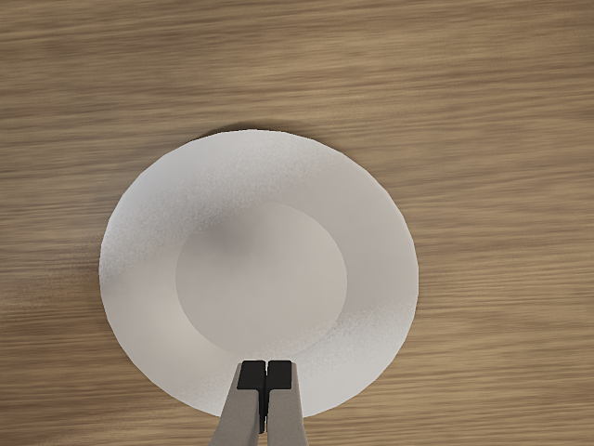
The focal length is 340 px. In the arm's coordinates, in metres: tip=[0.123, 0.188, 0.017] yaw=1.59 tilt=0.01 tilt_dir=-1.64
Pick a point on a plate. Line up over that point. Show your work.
Plate: at (258, 268)
Spot straight below the gripper: (280, 279)
Gap right in the picture ~ -0.015 m
Gap up in the picture ~ 0.007 m
Picture right, in the arm's axes = (cos(yaw), sin(yaw)) = (cos(1.59), sin(1.59)) = (-0.019, 1.000)
Picture up, in the arm's axes = (-sin(yaw), cos(yaw)) = (-1.000, -0.019)
Move = gap right * picture right + gap up * picture up = -0.015 * (-0.019, 1.000) + 0.007 * (-1.000, -0.019) = (-0.007, -0.015) m
Goal = tip + move = (0.123, 0.188) + (-0.007, -0.015) = (0.116, 0.173) m
Distance to move = sqrt((-0.007)**2 + (-0.015)**2) = 0.017 m
Lined up already (within 0.02 m)? 0.017 < 0.02, so yes
